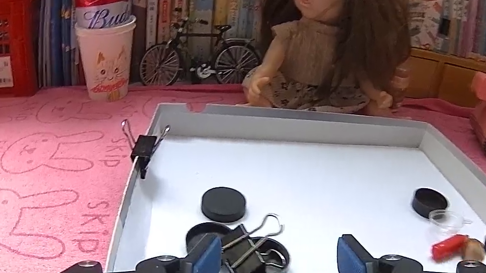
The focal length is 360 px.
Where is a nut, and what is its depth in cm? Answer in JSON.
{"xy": [472, 250], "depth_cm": 23.3}
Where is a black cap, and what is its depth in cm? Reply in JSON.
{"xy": [430, 199], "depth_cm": 29.2}
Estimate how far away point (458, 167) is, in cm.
33.4
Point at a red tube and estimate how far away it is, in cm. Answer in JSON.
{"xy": [447, 247], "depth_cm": 24.0}
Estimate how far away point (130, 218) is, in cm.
20.4
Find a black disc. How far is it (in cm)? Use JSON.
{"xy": [224, 204], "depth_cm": 25.1}
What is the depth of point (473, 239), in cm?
24.2
